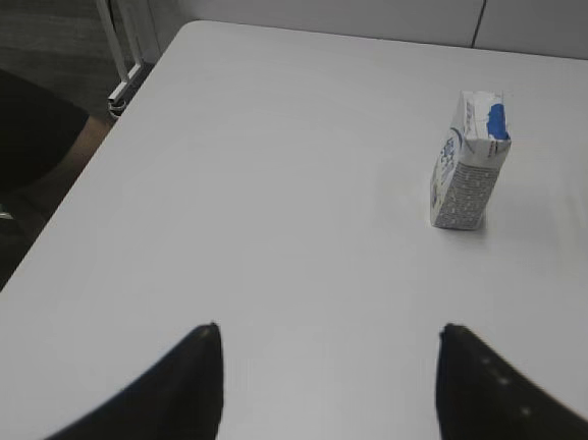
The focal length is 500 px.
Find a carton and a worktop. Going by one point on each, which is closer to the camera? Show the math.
Carton: pixel (468, 164), depth ≈ 38.9 cm
Worktop: pixel (278, 183), depth ≈ 48.0 cm
Compare the depths: 38.9 < 48.0
Closer: carton
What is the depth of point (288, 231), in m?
0.442
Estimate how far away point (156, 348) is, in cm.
36.5
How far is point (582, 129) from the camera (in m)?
0.555
